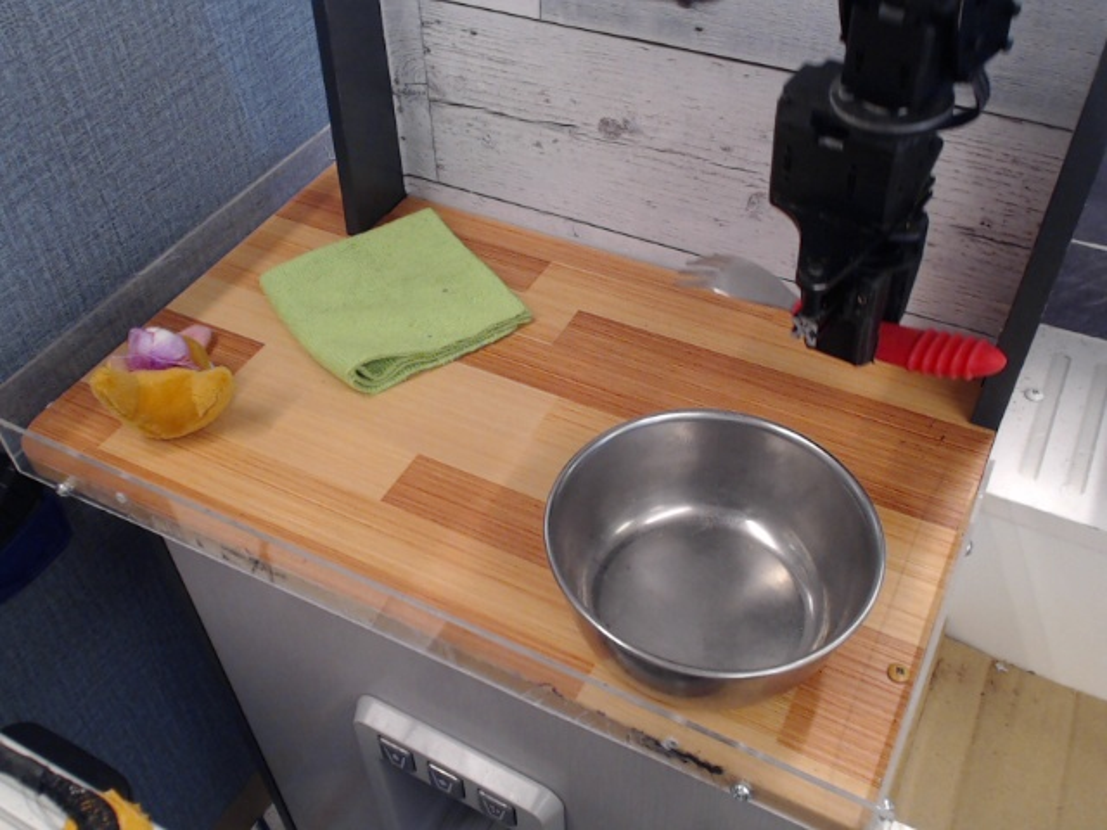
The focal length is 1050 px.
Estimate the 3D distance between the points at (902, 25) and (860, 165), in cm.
5.1
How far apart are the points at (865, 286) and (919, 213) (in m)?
0.05
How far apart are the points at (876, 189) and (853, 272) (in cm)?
3.1
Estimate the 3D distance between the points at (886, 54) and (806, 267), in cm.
7.2
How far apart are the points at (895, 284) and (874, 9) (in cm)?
12.4
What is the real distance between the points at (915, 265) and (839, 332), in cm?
4.1
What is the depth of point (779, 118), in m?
0.37
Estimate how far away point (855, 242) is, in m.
0.37
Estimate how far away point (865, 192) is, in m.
0.36
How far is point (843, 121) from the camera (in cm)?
34.7
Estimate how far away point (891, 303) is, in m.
0.42
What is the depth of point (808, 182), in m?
0.38
